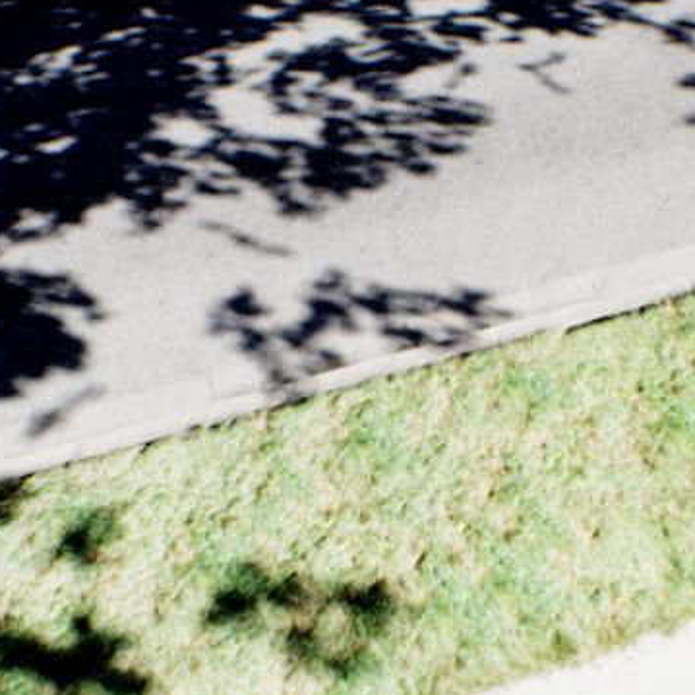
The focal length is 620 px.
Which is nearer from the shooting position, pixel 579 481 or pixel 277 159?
pixel 579 481

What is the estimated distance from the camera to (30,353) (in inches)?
188

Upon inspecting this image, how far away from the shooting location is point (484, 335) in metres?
3.95

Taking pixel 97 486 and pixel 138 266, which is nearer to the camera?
pixel 97 486

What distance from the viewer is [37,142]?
6676 mm

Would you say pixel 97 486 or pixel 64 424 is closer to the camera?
pixel 97 486

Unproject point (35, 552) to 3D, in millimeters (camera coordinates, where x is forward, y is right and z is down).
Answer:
(3531, -1642, 1133)

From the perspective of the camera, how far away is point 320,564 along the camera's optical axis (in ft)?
10.3

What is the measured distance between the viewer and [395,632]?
9.21 feet

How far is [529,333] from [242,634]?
2.42m

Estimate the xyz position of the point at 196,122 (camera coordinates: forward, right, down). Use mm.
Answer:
(6473, -1314, -2004)

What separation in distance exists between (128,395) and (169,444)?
25.7 inches

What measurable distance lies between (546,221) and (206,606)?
3571 millimetres

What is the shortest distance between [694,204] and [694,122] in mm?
1098

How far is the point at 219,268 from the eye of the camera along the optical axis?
16.5ft

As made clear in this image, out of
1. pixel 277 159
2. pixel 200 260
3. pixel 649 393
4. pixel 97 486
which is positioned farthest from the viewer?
pixel 277 159

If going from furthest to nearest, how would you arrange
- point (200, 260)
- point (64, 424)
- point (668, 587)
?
point (200, 260)
point (64, 424)
point (668, 587)

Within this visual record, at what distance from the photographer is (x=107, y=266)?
5.27m

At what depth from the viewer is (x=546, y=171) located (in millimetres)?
5139

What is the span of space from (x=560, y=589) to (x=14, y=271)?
15.5 feet

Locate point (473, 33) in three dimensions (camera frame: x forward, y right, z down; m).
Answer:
(6.82, 1.36, -3.16)

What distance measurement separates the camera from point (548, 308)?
4157 mm

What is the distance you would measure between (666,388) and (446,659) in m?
2.02
